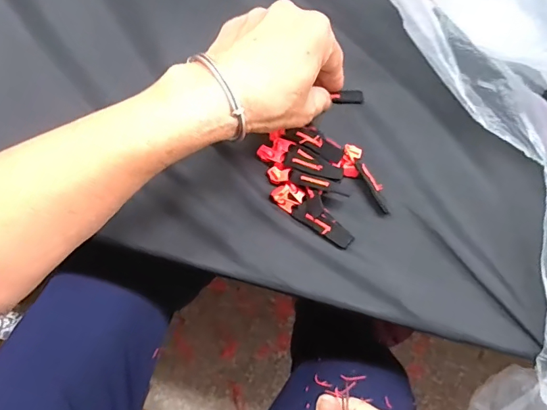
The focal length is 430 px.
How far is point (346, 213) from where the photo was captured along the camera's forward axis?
0.337m

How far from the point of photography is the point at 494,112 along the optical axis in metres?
0.335

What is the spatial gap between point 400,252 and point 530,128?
5.06 inches

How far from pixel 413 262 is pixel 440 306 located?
0.038 metres

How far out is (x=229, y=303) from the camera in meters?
1.056

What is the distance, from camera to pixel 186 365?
39.86 inches

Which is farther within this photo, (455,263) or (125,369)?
(125,369)

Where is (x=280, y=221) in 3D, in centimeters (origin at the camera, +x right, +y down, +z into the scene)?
(0.5, 1.2, 32.6)

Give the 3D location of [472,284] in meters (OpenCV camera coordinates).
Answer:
(0.150, 0.060, 0.332)

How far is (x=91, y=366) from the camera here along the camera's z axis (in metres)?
0.384

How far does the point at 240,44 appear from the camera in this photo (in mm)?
264

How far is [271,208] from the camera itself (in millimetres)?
328

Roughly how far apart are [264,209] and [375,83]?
0.144m

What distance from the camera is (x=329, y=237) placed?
0.323 meters

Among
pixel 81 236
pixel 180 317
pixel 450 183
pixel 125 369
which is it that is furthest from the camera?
pixel 180 317

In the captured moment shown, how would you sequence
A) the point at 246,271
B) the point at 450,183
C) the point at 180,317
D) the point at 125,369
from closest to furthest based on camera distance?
the point at 246,271 → the point at 450,183 → the point at 125,369 → the point at 180,317

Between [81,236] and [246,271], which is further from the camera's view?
[246,271]

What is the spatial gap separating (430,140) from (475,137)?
0.035 meters

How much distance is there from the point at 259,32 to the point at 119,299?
0.282m

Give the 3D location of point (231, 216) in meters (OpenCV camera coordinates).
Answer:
(-0.032, 0.009, 0.321)

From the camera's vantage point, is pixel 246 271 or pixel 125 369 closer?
pixel 246 271

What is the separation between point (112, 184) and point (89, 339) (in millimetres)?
221

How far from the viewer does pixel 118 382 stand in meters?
0.398
